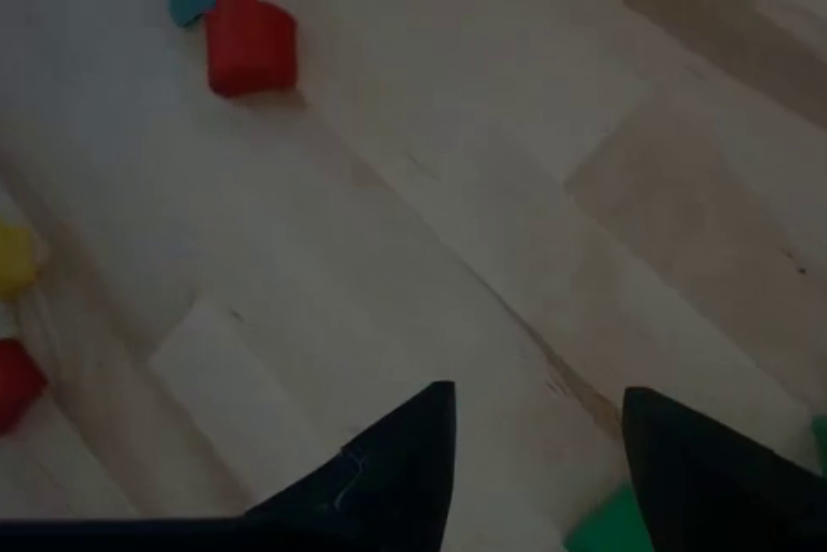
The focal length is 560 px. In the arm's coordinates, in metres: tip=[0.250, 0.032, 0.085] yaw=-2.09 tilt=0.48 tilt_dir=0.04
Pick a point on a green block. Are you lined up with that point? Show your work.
Green block: pixel (627, 549)
Spot straight below the gripper: (593, 371)
Gap right in the image ≈ 0.012 m
Gap up in the image ≈ -0.057 m
Image right, in the arm's axes = (cos(yaw), sin(yaw)) = (cos(-2.09), sin(-2.09)) = (-0.496, -0.868)
Image up, in the arm's axes = (-sin(yaw), cos(yaw)) = (0.868, -0.496)
Move = gap right × image right + gap up × image up = 0.012 × (-0.496, -0.868) + (-0.057) × (0.868, -0.496) = (-0.055, 0.018) m
Target = tip + move = (0.250, 0.032) + (-0.055, 0.018) = (0.195, 0.050) m
Distance to move = √((-0.055)² + 0.018²) = 0.058 m
Lined up (within 0.02 m)? 0.058 ≥ 0.02, so no
